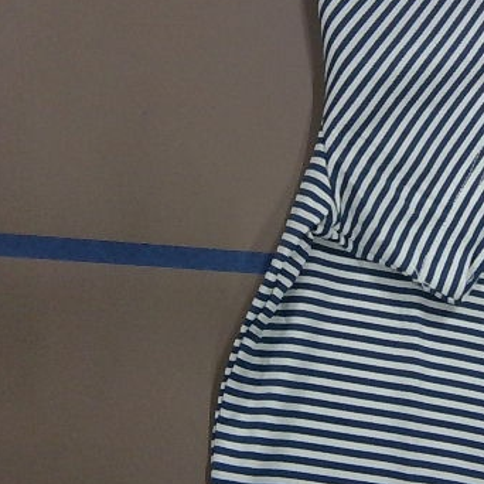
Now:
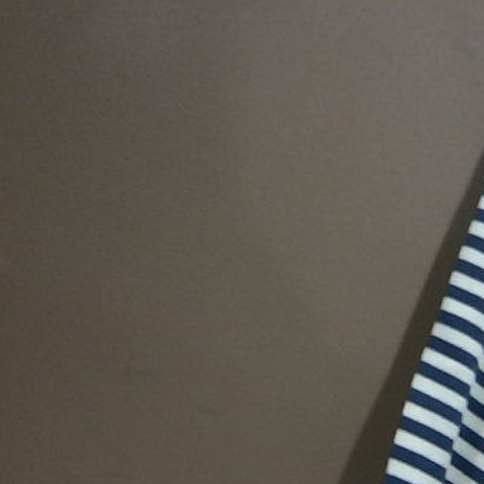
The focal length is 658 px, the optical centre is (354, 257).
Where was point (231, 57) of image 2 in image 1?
out of view
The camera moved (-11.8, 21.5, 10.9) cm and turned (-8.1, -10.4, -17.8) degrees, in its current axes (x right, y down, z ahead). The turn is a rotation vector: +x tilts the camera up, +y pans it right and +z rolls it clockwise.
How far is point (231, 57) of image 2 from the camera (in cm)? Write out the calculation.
In image 1: out of view, so can't triangulate
Estimated depth ≈ 17.6 cm
